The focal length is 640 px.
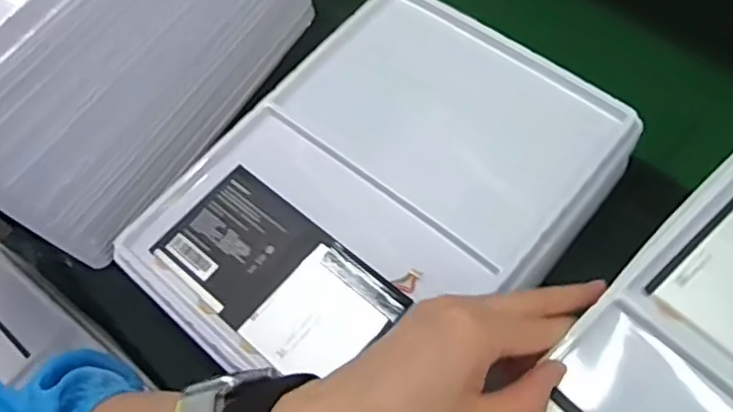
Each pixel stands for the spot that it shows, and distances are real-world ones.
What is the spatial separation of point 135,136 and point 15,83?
116 millimetres

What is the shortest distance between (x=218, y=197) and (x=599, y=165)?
11.10 inches

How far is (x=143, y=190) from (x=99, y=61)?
130mm

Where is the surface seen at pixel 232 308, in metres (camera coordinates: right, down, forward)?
(-0.092, 0.071, 0.441)

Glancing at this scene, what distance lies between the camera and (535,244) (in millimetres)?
431

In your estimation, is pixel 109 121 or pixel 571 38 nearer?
pixel 109 121

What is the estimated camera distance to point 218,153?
505mm

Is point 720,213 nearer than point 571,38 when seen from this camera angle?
Yes

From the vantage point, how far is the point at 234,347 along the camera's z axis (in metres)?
0.426

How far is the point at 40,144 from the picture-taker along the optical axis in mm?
448

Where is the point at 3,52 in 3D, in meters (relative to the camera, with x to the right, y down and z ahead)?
(-0.224, -0.094, 0.401)

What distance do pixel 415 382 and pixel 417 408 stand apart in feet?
0.039

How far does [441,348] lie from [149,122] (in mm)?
341

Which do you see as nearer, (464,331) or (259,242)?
(464,331)

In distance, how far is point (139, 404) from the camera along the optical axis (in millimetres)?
350

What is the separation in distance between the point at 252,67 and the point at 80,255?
229 millimetres

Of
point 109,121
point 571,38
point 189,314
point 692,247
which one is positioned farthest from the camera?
point 571,38

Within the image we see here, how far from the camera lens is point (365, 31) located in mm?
541

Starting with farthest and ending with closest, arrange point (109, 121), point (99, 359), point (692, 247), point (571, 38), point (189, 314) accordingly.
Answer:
point (571, 38) → point (109, 121) → point (189, 314) → point (99, 359) → point (692, 247)

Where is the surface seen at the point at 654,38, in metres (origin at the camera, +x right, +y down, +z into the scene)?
(0.477, -0.278, 1.046)

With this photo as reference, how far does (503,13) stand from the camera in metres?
1.154

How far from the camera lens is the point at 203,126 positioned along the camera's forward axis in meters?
0.588

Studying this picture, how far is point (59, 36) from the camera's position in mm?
426
